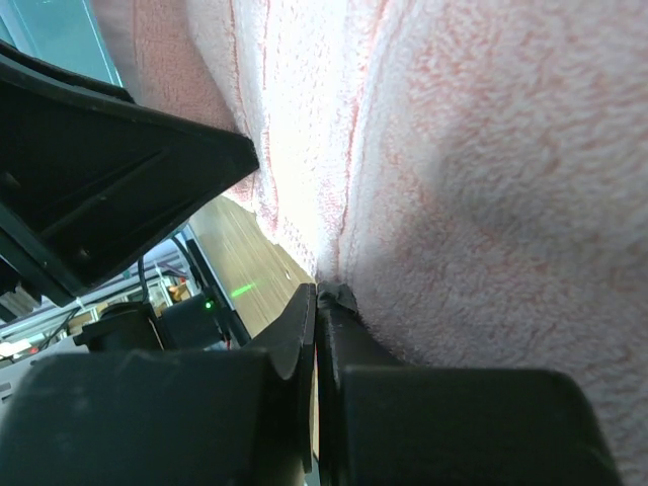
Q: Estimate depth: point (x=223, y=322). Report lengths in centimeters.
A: 44.1 cm
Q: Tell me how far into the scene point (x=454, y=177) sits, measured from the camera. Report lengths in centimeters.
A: 6.9 cm
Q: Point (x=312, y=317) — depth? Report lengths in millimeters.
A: 109 mm
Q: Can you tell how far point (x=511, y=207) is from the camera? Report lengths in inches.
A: 2.4 in
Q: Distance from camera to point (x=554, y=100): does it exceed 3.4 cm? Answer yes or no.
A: yes
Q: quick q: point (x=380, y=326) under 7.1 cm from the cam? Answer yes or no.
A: no
